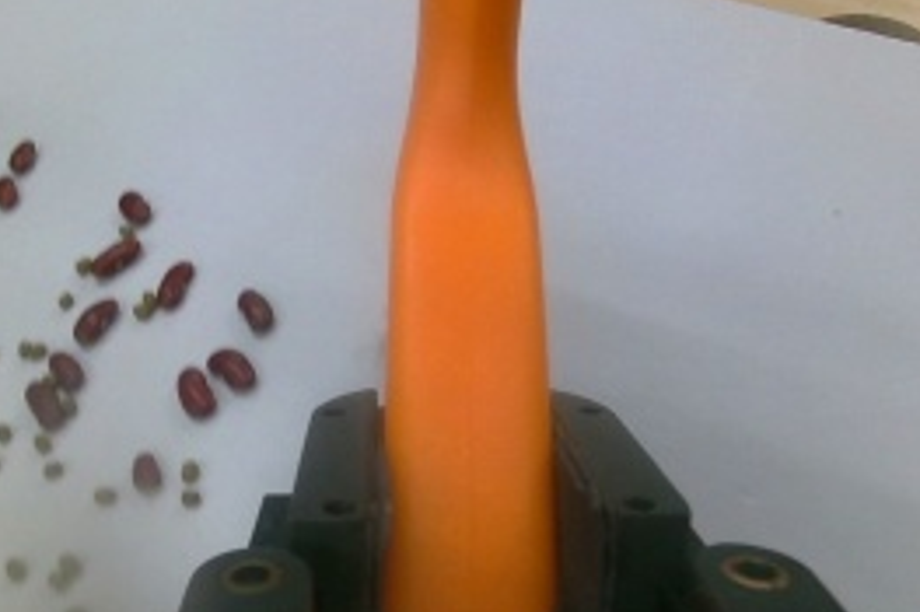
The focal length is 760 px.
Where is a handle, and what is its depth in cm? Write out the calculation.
Pixel: (463, 424)
Edges: (386, 409), (550, 409)
Size in pixels = 550 - 386 = 164 px
Physical size ~ 2.0 cm
Depth = focal length * physical size / size in pixels = 760 * 2.0 / 164 = 9.3 cm
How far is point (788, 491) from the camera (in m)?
0.171
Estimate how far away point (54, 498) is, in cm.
19.6
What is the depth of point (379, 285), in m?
0.218
